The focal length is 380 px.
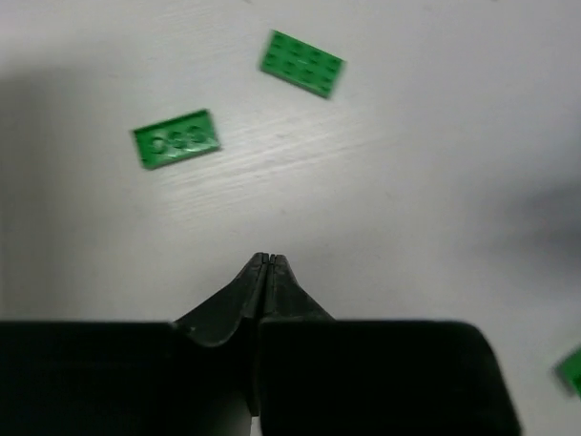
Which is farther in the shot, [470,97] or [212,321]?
[470,97]

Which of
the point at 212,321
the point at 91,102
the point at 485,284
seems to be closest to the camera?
the point at 212,321

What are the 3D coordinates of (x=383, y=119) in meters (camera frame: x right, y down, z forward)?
(0.078, -0.083, 0.317)

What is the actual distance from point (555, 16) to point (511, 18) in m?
0.038

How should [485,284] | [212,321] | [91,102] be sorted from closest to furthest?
1. [212,321]
2. [91,102]
3. [485,284]

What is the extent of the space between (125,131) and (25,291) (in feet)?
0.522

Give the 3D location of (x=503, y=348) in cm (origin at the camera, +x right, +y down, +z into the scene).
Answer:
(18.8, 11.6, 33.1)

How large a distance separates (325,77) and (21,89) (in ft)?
0.816

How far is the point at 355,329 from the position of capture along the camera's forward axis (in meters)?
0.034

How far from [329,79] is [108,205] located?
20.9 cm

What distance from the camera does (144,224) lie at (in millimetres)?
310

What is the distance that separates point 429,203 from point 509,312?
0.121 m

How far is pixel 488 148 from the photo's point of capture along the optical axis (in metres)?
0.323

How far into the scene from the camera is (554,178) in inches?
12.89

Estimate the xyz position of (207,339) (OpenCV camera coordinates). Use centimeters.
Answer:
(-1.6, 2.3, 6.9)

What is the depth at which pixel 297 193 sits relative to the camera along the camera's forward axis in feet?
1.036

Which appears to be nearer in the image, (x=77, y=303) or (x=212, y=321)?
(x=212, y=321)

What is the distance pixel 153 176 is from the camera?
30.8 centimetres

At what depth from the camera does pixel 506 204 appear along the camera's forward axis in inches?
12.84

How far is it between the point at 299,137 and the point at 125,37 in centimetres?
16.4

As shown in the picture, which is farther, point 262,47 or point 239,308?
point 262,47

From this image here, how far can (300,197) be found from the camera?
316 mm

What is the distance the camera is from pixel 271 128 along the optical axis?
31.2 cm
